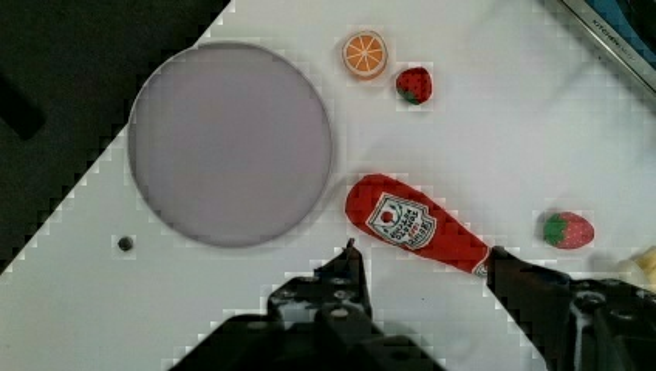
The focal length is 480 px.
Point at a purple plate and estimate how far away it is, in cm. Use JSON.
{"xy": [231, 142], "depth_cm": 56.4}
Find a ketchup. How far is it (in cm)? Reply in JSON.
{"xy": [415, 224], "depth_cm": 53.9}
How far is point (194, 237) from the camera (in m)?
0.558
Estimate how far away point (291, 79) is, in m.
0.561
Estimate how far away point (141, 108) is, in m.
0.541
